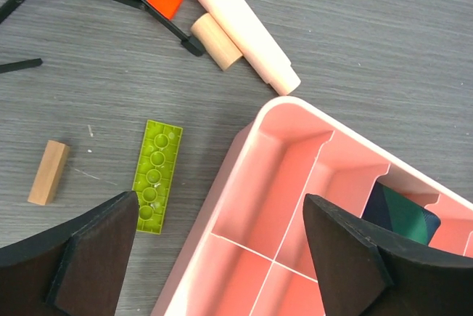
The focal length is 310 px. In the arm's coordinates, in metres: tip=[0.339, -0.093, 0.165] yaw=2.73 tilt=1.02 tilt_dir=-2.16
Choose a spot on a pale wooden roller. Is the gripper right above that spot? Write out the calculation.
Pale wooden roller: at (221, 49)
Going straight down, the gripper lands at: (177, 197)
Error right in the image ≈ 0.035 m
Error up in the image ≈ 0.137 m
Image right, in the arm's axes = (cos(yaw), sin(yaw)) = (cos(2.73), sin(2.73)) = (-0.916, 0.400)
Image up, in the arm's axes = (-sin(yaw), cos(yaw)) = (-0.400, -0.916)
Move = error right * image right + error up * image up = 0.035 * (-0.916, 0.400) + 0.137 * (-0.400, -0.916) = (-0.087, -0.111) m
New position = tip + move = (0.339, -0.093) + (-0.087, -0.111) = (0.252, -0.204) m
Distance to move = sqrt((-0.087)^2 + (-0.111)^2) = 0.141 m
Lined up (within 0.02 m)? 0.141 >= 0.02, so no
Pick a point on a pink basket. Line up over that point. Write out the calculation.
Pink basket: at (241, 288)
Going straight down, the gripper lands at: (177, 197)
Error right in the image ≈ 0.053 m
Error up in the image ≈ -0.079 m
Image right, in the arm's axes = (cos(yaw), sin(yaw)) = (cos(2.73), sin(2.73)) = (-0.916, 0.400)
Image up, in the arm's axes = (-sin(yaw), cos(yaw)) = (-0.400, -0.916)
Move = error right * image right + error up * image up = 0.053 * (-0.916, 0.400) + (-0.079) * (-0.400, -0.916) = (-0.017, 0.094) m
New position = tip + move = (0.339, -0.093) + (-0.017, 0.094) = (0.322, 0.001) m
Distance to move = sqrt((-0.017)^2 + 0.094^2) = 0.096 m
Lined up already (within 0.02 m)? 0.096 >= 0.02, so no
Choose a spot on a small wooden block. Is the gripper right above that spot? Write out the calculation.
Small wooden block: at (42, 194)
Going straight down, the gripper lands at: (177, 197)
Error right in the image ≈ -0.107 m
Error up in the image ≈ 0.002 m
Image right, in the arm's axes = (cos(yaw), sin(yaw)) = (cos(2.73), sin(2.73)) = (-0.916, 0.400)
Image up, in the arm's axes = (-sin(yaw), cos(yaw)) = (-0.400, -0.916)
Move = error right * image right + error up * image up = -0.107 * (-0.916, 0.400) + 0.002 * (-0.400, -0.916) = (0.097, -0.045) m
New position = tip + move = (0.339, -0.093) + (0.097, -0.045) = (0.436, -0.138) m
Distance to move = sqrt(0.097^2 + (-0.045)^2) = 0.107 m
Lined up (within 0.02 m)? 0.107 >= 0.02, so no
